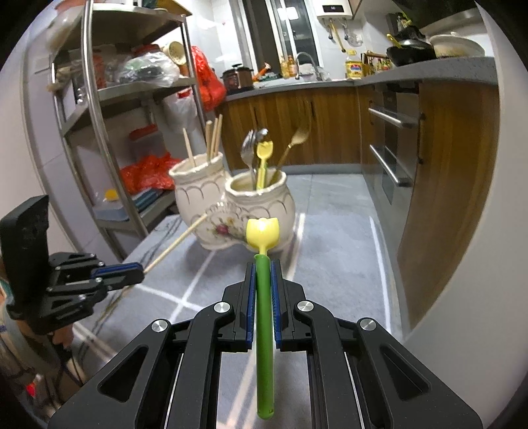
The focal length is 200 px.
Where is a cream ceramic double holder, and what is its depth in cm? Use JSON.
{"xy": [204, 185], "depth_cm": 25.1}
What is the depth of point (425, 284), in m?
0.408
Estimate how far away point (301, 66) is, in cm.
154.1
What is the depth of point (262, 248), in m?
0.136
